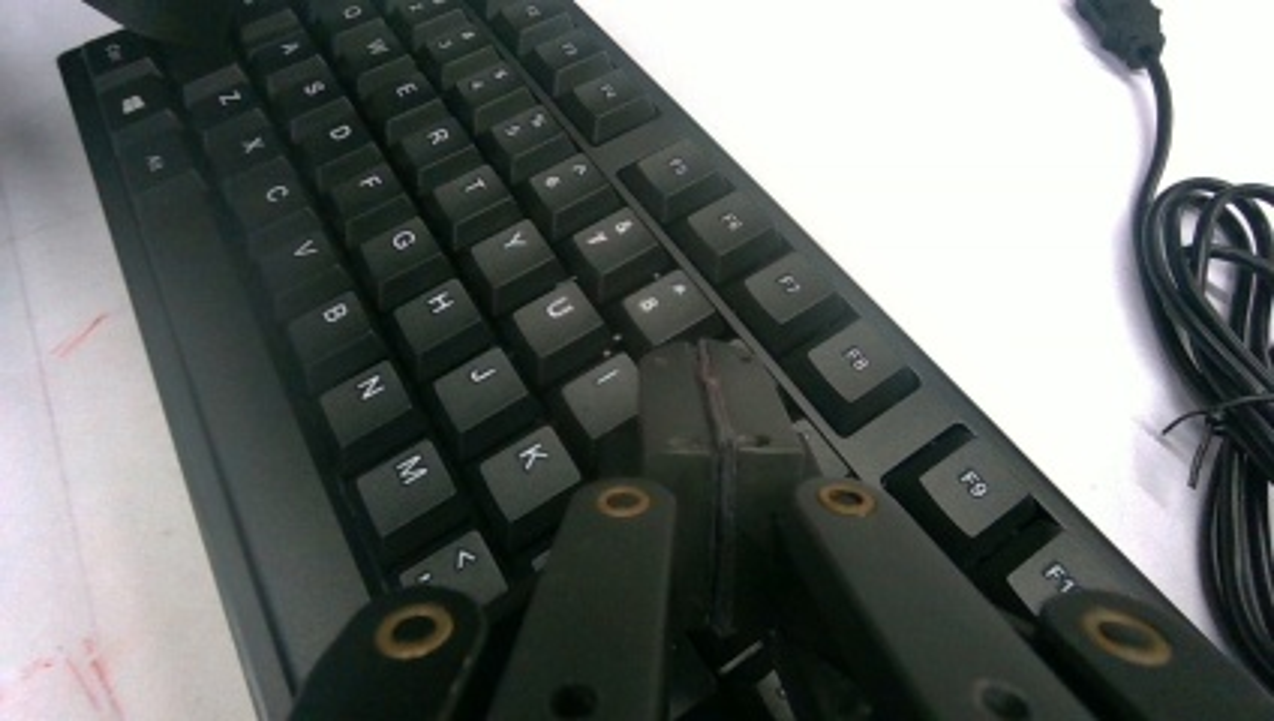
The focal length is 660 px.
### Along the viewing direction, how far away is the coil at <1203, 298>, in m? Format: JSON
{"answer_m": 0.14}

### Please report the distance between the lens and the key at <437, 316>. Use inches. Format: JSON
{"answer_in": 5}

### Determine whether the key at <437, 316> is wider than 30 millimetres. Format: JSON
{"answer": false}

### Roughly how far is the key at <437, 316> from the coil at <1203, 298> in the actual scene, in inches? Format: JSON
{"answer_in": 6}

